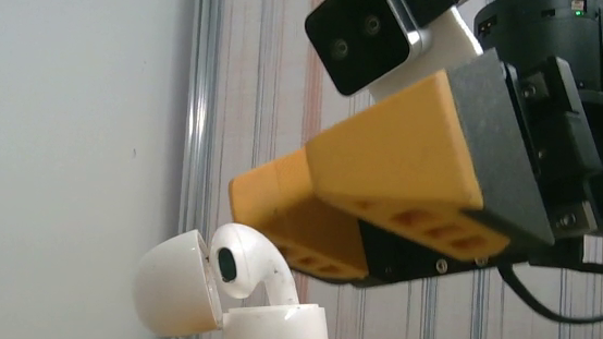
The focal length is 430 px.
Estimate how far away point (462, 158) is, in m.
0.096
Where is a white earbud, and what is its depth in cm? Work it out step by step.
Position in the image: (245, 259)
Edges: (211, 264), (286, 264)
Size in the image = 286 - 211 = 75 px
Actual size: about 1.6 cm
Depth = focal length * actual size / size in the image = 430 * 1.6 / 75 = 9.2 cm
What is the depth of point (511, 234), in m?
0.108
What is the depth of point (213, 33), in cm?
90.9
